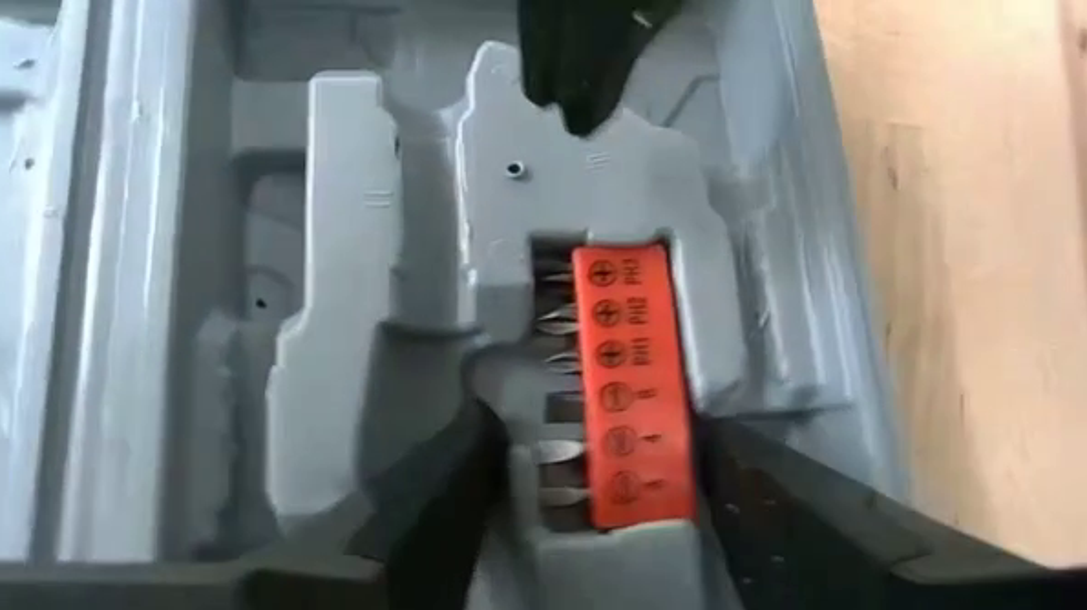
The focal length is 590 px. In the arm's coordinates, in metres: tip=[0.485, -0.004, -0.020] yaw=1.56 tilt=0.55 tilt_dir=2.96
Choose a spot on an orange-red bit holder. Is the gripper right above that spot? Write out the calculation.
Orange-red bit holder: at (622, 395)
Going straight down, the gripper lands at: (595, 437)
Offset right in the picture ~ 0.001 m
Offset up in the picture ~ 0.006 m
Picture right, in the arm's axes = (cos(yaw), sin(yaw)) = (cos(1.56), sin(1.56)) = (0.011, 1.000)
Picture up, in the arm's axes = (-sin(yaw), cos(yaw)) = (-1.000, 0.011)
Move = offset right * picture right + offset up * picture up = 0.001 * (0.011, 1.000) + 0.006 * (-1.000, 0.011) = (-0.006, 0.001) m
Target = tip + move = (0.485, -0.004) + (-0.006, 0.001) = (0.479, -0.003) m
Length of the move = sqrt((-0.006)**2 + 0.001**2) = 0.006 m
Lined up (within 0.02 m)? 0.006 < 0.02, so yes
